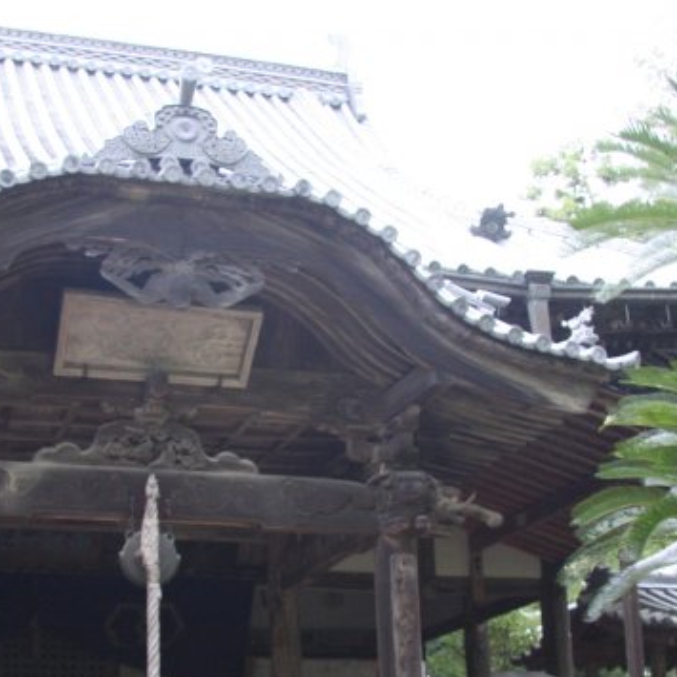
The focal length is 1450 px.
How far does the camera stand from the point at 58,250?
9.86 metres

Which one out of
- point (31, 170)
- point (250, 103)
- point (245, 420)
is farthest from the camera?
point (250, 103)

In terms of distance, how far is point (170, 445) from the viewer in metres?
10.6

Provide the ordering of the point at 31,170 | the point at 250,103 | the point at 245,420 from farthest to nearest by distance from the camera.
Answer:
the point at 250,103 > the point at 245,420 > the point at 31,170

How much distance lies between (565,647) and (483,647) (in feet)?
4.16

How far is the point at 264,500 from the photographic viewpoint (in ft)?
35.3

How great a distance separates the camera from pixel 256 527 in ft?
36.1

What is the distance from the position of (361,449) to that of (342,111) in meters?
10.3

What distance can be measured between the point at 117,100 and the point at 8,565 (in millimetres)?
6444

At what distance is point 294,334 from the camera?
11198 mm

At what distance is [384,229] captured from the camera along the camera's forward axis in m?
9.94

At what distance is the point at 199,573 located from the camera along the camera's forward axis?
15.4m

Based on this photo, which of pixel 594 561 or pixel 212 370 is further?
pixel 594 561

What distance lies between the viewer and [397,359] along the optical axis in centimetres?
1059

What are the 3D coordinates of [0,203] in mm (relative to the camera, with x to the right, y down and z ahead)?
(-2135, -856, 9150)

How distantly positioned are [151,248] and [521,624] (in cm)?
1824

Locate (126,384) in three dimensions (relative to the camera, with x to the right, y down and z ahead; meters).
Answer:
(-1.55, 0.33, 10.54)

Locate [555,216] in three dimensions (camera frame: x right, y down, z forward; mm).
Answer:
(4008, -2240, 27111)

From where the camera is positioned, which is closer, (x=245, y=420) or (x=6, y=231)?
(x=6, y=231)

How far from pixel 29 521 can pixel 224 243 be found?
8.52 ft

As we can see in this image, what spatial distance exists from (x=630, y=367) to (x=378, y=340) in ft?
5.82

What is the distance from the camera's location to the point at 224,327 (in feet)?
33.7
